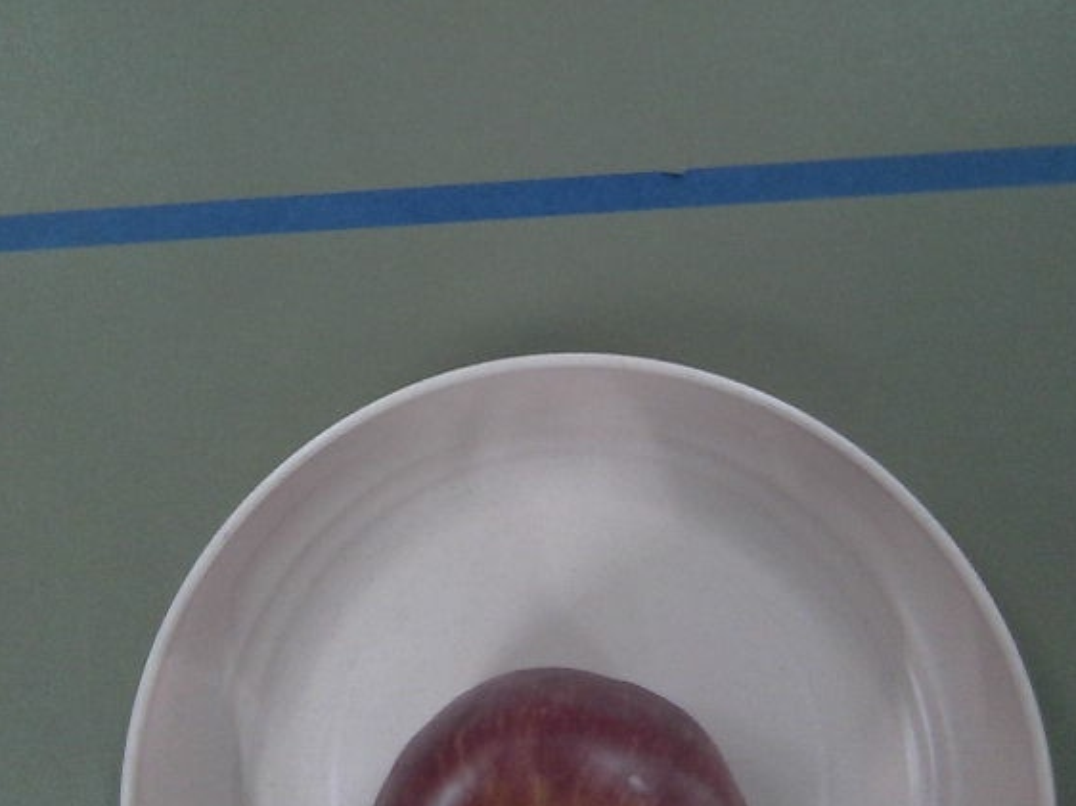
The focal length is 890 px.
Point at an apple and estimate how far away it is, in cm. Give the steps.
Location: (556, 774)
Edge pixels: (389, 776), (730, 776)
Size in pixels = 730 - 389 = 341 px
Physical size ~ 6.5 cm
Depth = focal length * physical size / size in pixels = 890 * 6.5 / 341 = 17.0 cm
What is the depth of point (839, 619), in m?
0.21
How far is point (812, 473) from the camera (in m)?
0.20
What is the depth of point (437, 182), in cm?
23.0
